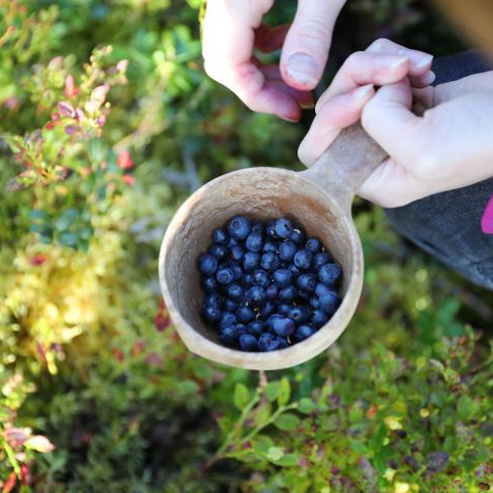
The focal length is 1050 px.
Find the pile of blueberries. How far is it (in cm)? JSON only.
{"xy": [267, 284], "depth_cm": 45.5}
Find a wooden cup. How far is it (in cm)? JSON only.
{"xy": [271, 202], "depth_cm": 46.4}
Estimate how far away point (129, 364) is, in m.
0.546
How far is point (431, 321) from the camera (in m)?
0.562
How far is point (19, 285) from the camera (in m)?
0.550
